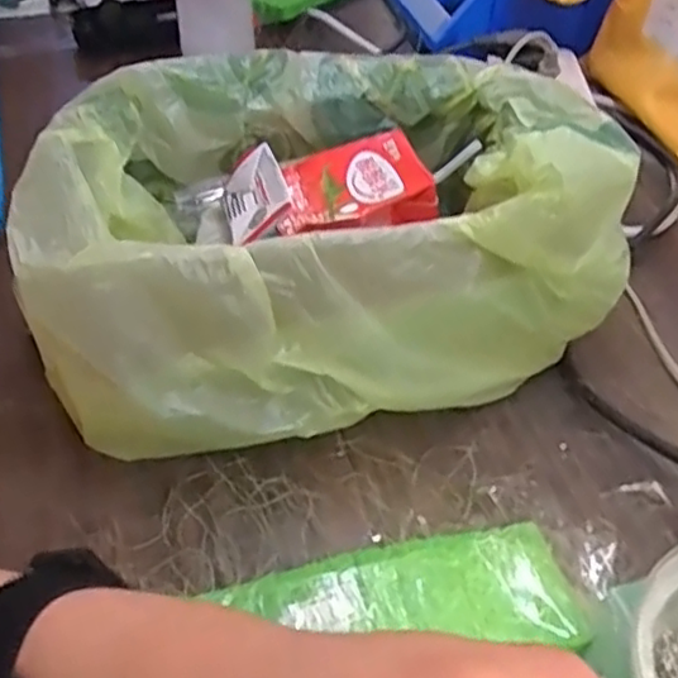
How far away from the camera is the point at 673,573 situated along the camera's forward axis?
0.996 feet

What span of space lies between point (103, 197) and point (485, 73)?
0.214 m

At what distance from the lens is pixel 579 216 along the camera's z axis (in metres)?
0.349

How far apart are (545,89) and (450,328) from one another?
151 millimetres

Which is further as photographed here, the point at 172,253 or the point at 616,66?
the point at 616,66

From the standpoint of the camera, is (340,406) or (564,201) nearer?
(564,201)

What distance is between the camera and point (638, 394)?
42.6 centimetres

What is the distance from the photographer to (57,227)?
0.366 meters

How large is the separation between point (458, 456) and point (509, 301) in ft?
0.265

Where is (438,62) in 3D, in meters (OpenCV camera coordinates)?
(0.055, -0.152, 0.431)

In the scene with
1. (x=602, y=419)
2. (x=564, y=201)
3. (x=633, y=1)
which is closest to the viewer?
(x=564, y=201)

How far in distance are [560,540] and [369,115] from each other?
0.234 m

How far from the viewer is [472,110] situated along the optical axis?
438mm

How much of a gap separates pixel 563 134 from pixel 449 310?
92 millimetres

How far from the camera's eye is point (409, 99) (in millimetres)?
427

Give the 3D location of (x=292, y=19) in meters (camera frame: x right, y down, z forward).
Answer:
(-0.042, -0.290, 0.707)

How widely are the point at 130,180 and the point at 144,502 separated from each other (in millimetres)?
165

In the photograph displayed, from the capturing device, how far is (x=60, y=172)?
379 mm

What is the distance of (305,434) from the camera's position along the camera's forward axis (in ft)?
1.215

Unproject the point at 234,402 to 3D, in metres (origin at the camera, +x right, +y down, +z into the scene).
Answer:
(-0.047, 0.029, 0.366)

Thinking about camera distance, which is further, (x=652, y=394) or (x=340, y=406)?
(x=652, y=394)

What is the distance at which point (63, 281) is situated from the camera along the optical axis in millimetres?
338

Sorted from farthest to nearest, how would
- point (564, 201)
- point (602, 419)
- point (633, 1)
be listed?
point (633, 1) → point (602, 419) → point (564, 201)
